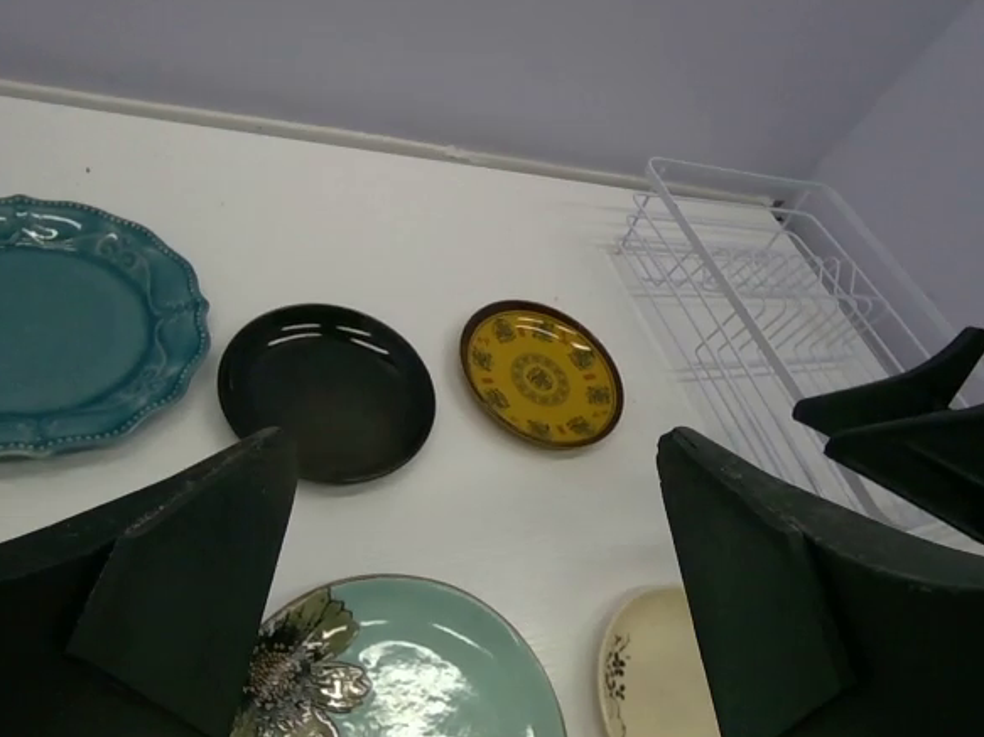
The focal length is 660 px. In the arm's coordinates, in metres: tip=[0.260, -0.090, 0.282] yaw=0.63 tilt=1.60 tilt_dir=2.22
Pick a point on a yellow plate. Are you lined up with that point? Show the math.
Yellow plate: at (540, 373)
Spot straight below the gripper: (294, 715)
Offset right in the image ≈ 0.152 m
Offset up in the image ≈ 0.279 m
Image right, in the arm's axes = (cos(yaw), sin(yaw)) = (cos(0.63), sin(0.63)) = (0.808, 0.589)
Image up, in the arm's axes = (-sin(yaw), cos(yaw)) = (-0.589, 0.808)
Move = offset right * image right + offset up * image up = 0.152 * (0.808, 0.589) + 0.279 * (-0.589, 0.808) = (-0.042, 0.315) m
New position = tip + move = (0.260, -0.090) + (-0.042, 0.315) = (0.218, 0.225) m
Distance to move = sqrt((-0.042)^2 + 0.315^2) = 0.318 m
Lined up (within 0.02 m)? 0.318 >= 0.02, so no
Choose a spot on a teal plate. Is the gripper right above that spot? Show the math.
Teal plate: at (83, 331)
Spot straight below the gripper: (294, 715)
Offset right in the image ≈ -0.176 m
Offset up in the image ≈ 0.204 m
Image right, in the arm's axes = (cos(yaw), sin(yaw)) = (cos(0.63), sin(0.63)) = (0.808, 0.589)
Image up, in the arm's axes = (-sin(yaw), cos(yaw)) = (-0.589, 0.808)
Move = offset right * image right + offset up * image up = -0.176 * (0.808, 0.589) + 0.204 * (-0.589, 0.808) = (-0.262, 0.061) m
New position = tip + move = (0.260, -0.090) + (-0.262, 0.061) = (-0.002, -0.029) m
Distance to move = sqrt((-0.262)^2 + 0.061^2) = 0.269 m
Lined up (within 0.02 m)? 0.269 >= 0.02, so no
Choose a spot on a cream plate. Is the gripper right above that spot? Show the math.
Cream plate: at (650, 675)
Spot straight below the gripper: (294, 715)
Offset right in the image ≈ 0.226 m
Offset up in the image ≈ 0.045 m
Image right, in the arm's axes = (cos(yaw), sin(yaw)) = (cos(0.63), sin(0.63)) = (0.808, 0.589)
Image up, in the arm's axes = (-sin(yaw), cos(yaw)) = (-0.589, 0.808)
Move = offset right * image right + offset up * image up = 0.226 * (0.808, 0.589) + 0.045 * (-0.589, 0.808) = (0.156, 0.169) m
New position = tip + move = (0.260, -0.090) + (0.156, 0.169) = (0.416, 0.079) m
Distance to move = sqrt(0.156^2 + 0.169^2) = 0.230 m
Lined up (within 0.02 m)? 0.230 >= 0.02, so no
